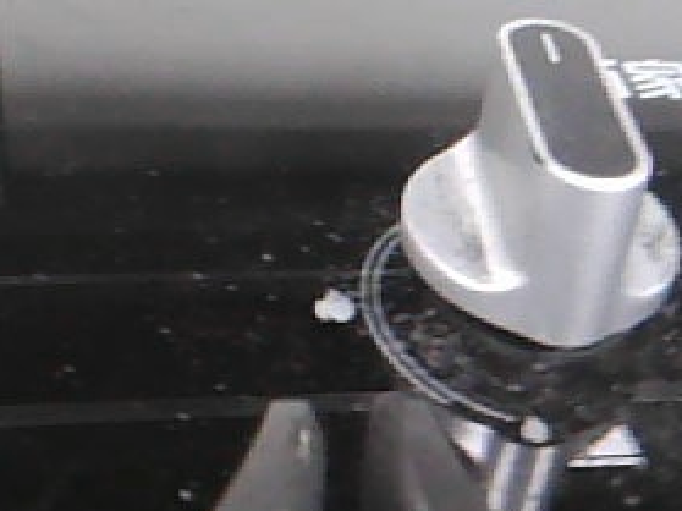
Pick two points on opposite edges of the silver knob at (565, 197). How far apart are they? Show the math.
Physical size ≈ 3.9 cm
Opposite edges: (466, 136), (680, 268)
Apparent size = √((680 − 466)² + (268 − 136)²) = 251 px
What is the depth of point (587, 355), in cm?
18.7
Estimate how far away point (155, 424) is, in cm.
16.8
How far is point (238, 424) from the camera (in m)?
0.169
